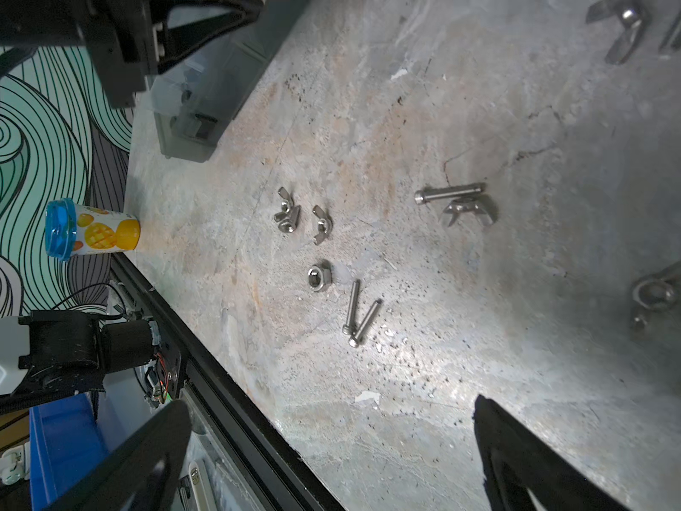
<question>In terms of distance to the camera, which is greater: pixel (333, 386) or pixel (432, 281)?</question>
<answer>Pixel (333, 386).</answer>
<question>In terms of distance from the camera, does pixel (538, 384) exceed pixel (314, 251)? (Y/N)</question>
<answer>N.</answer>
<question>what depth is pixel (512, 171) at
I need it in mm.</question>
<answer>About 151 mm.</answer>
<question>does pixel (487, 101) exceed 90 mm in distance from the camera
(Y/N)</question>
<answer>Y.</answer>
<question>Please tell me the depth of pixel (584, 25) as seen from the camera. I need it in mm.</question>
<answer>About 135 mm.</answer>
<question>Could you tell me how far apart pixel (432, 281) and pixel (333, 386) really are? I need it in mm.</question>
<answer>About 108 mm.</answer>
